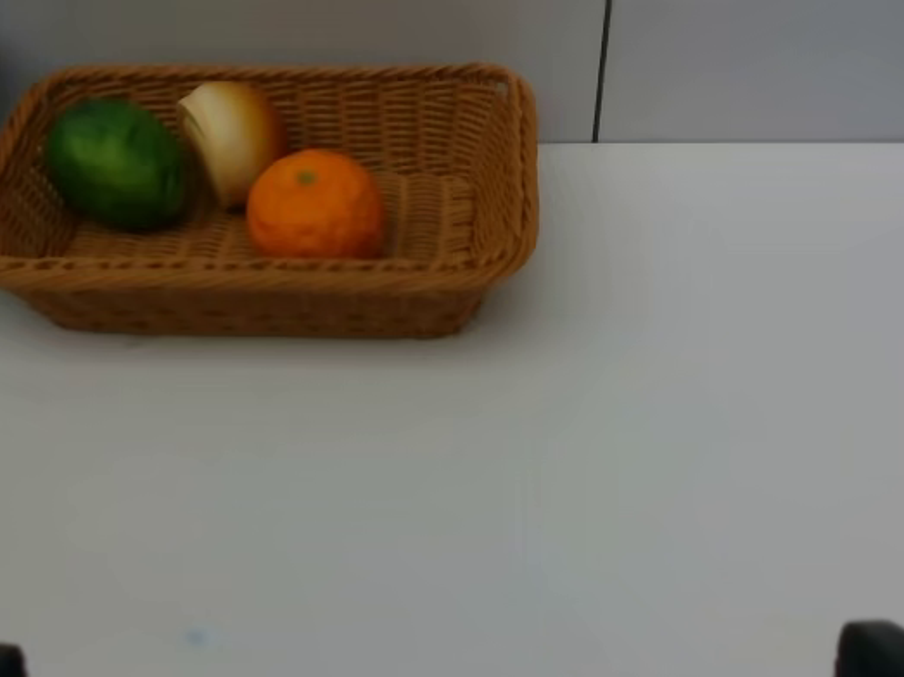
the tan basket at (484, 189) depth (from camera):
59.3 cm
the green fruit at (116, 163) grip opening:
7.5 cm
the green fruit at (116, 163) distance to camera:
56.8 cm
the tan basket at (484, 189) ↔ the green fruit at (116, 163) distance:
20.4 cm
